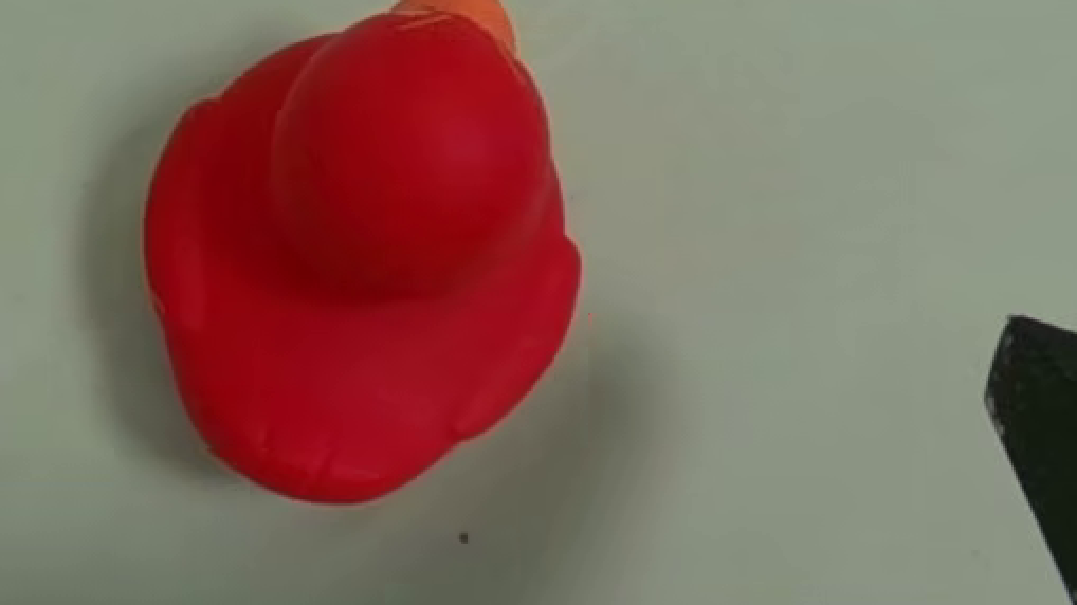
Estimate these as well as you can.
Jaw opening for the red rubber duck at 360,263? Close to 4.3 centimetres.
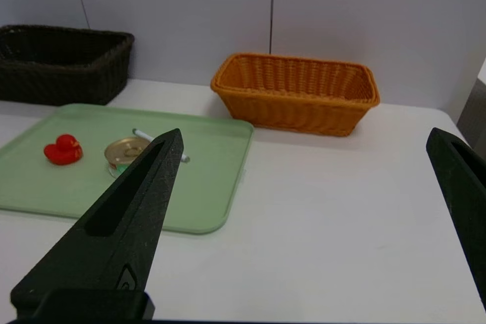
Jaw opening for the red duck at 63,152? Close to 4.8 centimetres.
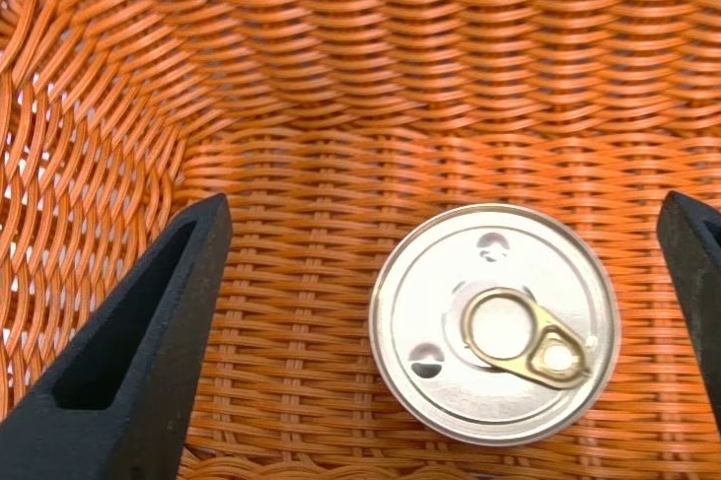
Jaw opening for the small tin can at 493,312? Close to 7.2 centimetres.
